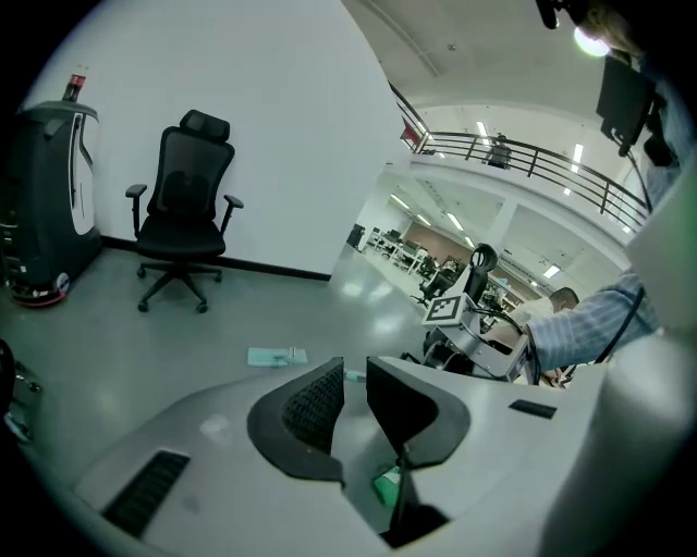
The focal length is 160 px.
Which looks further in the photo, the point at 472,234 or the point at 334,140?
the point at 472,234

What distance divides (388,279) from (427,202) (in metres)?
2.939

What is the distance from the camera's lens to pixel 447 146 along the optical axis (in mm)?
2664

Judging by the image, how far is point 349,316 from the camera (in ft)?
5.633

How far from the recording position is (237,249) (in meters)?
1.348

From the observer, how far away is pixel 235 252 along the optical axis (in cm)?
135.3

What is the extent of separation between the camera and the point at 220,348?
2.433ft

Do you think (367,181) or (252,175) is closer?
(252,175)

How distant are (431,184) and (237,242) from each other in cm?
447.7

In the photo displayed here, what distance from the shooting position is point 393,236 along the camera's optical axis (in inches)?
207.03

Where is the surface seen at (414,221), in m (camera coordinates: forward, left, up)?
(5.591, -2.319, 2.070)

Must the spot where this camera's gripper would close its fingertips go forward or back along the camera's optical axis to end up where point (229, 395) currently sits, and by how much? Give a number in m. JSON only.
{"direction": "back", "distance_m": 0.057}

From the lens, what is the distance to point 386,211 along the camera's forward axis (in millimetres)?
5034

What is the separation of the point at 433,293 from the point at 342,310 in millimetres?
2530

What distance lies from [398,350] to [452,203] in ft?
14.835

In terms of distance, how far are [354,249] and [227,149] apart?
4.390 meters

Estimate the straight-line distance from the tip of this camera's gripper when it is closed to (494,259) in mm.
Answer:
1030

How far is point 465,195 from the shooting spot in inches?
113.88

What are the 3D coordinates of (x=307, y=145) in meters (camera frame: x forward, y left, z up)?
(1.123, 0.357, 1.106)

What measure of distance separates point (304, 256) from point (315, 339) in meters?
0.952

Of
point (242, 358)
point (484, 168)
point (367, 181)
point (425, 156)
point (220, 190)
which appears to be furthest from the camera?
point (425, 156)

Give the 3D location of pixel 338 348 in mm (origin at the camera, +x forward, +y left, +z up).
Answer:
(1230, 98, -557)

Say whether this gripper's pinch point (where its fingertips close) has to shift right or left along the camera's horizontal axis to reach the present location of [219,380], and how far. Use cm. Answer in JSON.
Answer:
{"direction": "left", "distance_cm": 65.2}

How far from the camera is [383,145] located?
1413mm

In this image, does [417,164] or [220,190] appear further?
[417,164]

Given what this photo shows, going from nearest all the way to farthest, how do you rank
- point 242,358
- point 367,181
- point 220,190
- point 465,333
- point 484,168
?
point 465,333, point 242,358, point 220,190, point 367,181, point 484,168

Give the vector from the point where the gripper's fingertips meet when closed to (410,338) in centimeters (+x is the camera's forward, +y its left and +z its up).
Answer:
(177.2, -71.9, -69.5)
